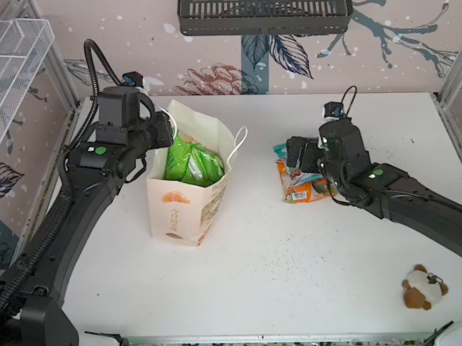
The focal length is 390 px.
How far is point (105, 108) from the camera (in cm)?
59.9
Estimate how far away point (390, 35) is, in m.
1.110
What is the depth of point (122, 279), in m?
0.874
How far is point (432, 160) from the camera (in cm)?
107.8
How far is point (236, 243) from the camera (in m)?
0.925
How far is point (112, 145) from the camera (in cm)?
61.1
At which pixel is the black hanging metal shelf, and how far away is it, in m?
(244, 8), 1.067 m
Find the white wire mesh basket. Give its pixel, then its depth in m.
(24, 43), 0.933 m
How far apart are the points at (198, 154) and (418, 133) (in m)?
0.670
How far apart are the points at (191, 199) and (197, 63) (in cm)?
54.0
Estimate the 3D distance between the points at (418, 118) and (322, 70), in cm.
32.1
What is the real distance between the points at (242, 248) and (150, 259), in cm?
21.9
